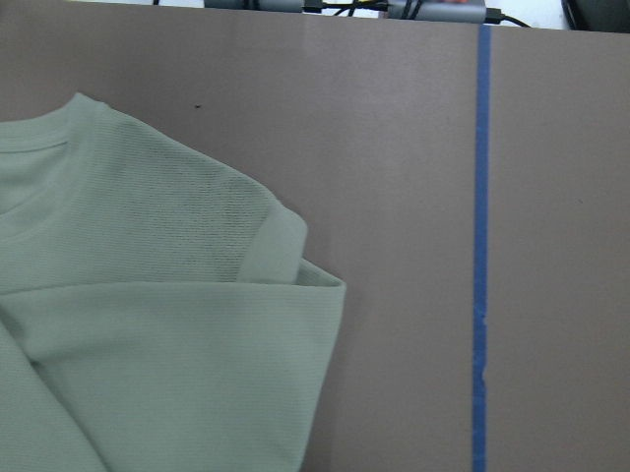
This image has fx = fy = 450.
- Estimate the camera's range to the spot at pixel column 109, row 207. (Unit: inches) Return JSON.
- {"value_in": 13.0}
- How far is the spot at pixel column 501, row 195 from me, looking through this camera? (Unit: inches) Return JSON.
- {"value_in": 13.3}
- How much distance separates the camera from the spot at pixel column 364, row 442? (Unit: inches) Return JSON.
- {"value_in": 12.4}
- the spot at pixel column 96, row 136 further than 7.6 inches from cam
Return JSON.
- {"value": true}
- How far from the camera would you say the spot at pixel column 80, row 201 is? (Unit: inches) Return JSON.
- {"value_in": 13.0}
